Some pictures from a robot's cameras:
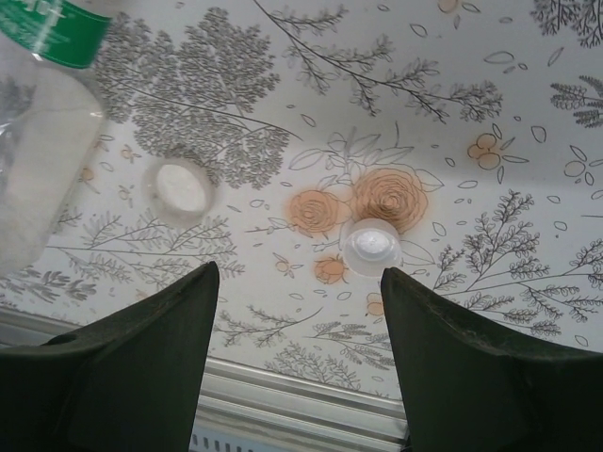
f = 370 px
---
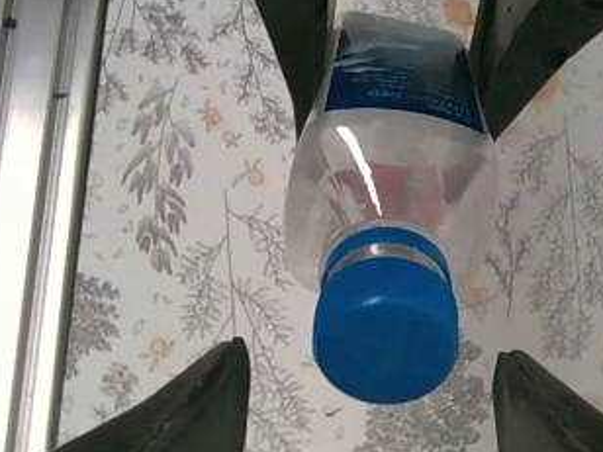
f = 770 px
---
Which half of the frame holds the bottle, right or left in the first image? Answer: left
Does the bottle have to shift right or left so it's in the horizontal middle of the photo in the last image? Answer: left
